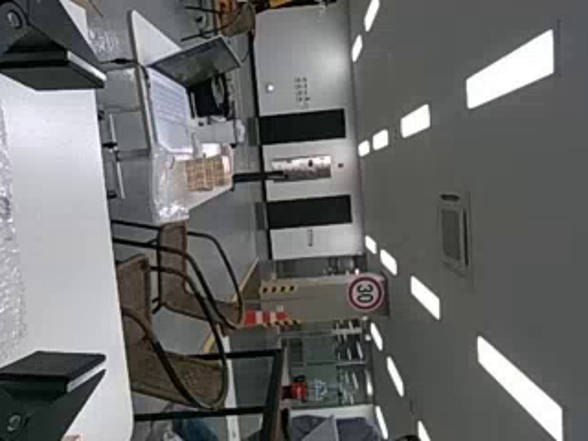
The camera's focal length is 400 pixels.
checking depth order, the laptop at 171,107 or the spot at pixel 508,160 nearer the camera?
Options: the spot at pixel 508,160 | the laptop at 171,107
the laptop at 171,107
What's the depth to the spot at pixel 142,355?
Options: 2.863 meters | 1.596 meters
1.596 meters
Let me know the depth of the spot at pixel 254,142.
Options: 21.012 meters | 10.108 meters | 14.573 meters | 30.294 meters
10.108 meters
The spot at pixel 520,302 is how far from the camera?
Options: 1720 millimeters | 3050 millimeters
3050 millimeters
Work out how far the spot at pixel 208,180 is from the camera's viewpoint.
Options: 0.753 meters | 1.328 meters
1.328 meters
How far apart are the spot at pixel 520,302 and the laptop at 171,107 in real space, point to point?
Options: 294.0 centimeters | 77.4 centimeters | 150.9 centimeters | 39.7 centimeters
294.0 centimeters
